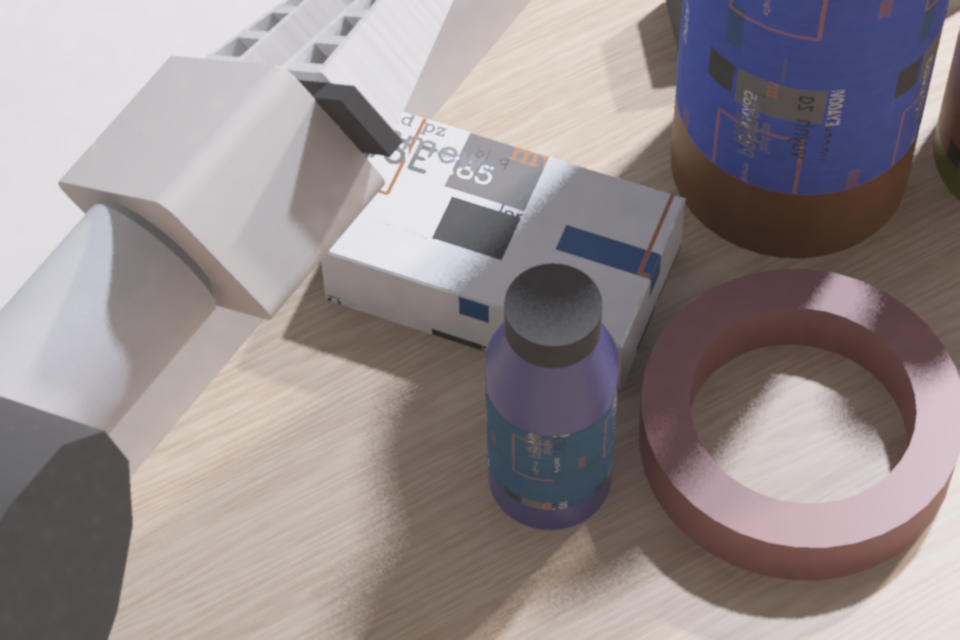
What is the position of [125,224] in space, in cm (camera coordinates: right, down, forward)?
(-8.8, -2.4, 61.4)

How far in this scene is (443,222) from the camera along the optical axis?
2.814 ft

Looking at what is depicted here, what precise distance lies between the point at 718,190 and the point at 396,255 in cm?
11.7

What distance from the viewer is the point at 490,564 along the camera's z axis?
0.823 metres

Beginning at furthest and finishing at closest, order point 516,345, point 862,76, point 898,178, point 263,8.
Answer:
point 263,8 → point 898,178 → point 862,76 → point 516,345

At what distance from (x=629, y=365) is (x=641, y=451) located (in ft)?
0.112

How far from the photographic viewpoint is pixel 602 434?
2.589 ft

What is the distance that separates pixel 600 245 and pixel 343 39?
246 mm

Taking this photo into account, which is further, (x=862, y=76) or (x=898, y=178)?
(x=898, y=178)

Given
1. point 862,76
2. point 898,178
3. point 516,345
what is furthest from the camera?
point 898,178

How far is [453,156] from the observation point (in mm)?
873

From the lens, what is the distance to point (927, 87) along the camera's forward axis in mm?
843

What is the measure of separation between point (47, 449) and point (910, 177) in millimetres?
569

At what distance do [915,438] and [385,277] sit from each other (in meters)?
0.188

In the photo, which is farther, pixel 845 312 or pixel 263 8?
pixel 263 8

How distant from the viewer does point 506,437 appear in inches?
31.01

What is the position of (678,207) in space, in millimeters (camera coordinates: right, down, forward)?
(69, -39, 860)

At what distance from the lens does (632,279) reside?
2.769 ft

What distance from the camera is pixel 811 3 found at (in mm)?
767

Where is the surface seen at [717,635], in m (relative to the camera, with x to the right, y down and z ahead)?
(0.078, 0.103, 0.808)

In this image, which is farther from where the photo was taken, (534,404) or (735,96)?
(735,96)

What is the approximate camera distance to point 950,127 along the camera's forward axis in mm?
881

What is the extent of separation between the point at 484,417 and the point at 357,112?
26.5 centimetres
